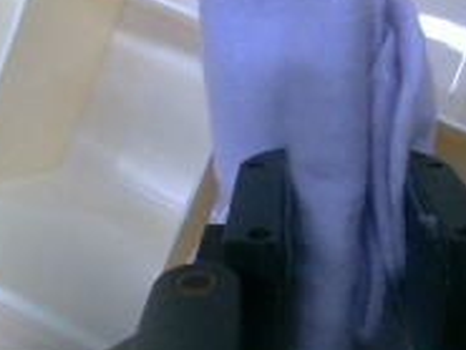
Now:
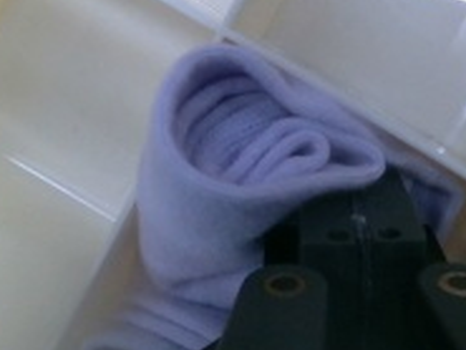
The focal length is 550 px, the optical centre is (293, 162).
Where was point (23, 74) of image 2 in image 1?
[114, 105]
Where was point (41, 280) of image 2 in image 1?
[136, 242]
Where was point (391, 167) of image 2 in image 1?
moved
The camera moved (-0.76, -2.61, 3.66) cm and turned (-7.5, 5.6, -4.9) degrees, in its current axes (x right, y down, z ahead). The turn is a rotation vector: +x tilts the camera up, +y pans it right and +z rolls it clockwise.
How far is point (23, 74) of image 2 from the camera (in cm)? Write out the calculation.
In image 1: (114, 105)
Lens distortion: small
Corrected for the turn = (114, 105) rotated by (7.5, -5.6, 4.9) degrees = (56, 9)
Parallax in y = 9 - 74 = -65 px
Pixels from centre = 9 - 162 = -153 px
Depth = (focal length * move down - pixels from centre * move ahead) / parallax = (550 * (-2.61) - (-153) * 3.66) / (-65) = (-1435.5 - (-559.98)) / (-65) = -875.52 / (-65) = 13.5 cm
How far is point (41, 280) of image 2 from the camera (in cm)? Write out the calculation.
In image 1: (136, 242)
Lens distortion: small
Corrected for the turn = (136, 242) rotated by (7.5, -5.6, 4.9) degrees = (74, 155)
Parallax in y = 155 - 280 = -125 px
Pixels from centre = 155 - 162 = -7 px
Depth = (focal length * move down - pixels from centre * move ahead) / parallax = (550 * (-2.61) - (-7) * 3.66) / (-125) = (-1435.5 - (-25.62)) / (-125) = -1409.88 / (-125) = 11.3 cm
